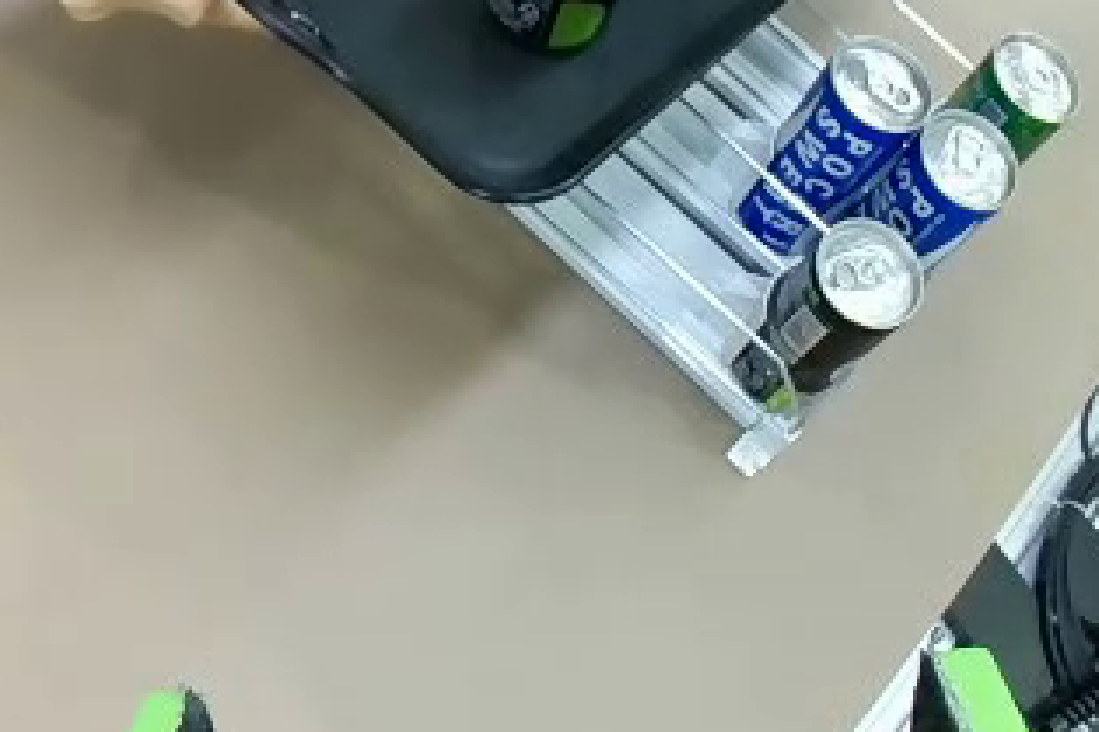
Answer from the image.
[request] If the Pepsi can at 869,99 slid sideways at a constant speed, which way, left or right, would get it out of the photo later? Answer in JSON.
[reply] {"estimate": "left"}
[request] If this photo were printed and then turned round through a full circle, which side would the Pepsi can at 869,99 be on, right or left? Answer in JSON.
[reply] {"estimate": "right"}
